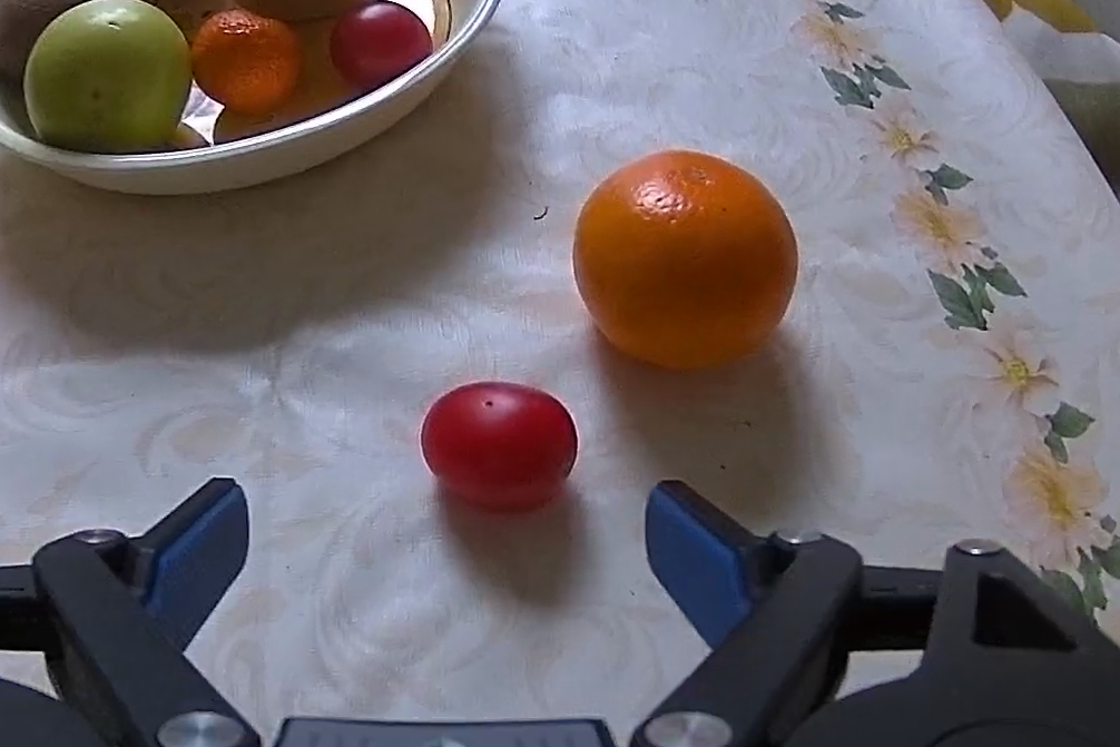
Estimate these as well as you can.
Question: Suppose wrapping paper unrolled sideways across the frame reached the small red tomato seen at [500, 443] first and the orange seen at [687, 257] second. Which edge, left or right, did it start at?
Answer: Left

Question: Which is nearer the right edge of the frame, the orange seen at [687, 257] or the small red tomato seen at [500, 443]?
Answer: The orange

